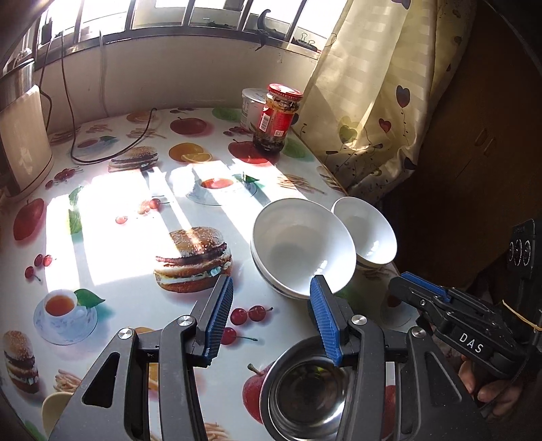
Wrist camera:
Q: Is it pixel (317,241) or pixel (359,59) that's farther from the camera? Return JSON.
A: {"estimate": "pixel (359,59)"}
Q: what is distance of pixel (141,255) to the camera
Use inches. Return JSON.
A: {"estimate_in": 8.2}
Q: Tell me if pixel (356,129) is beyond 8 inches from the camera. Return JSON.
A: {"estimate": true}
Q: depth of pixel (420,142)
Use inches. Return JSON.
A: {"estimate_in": 16.2}
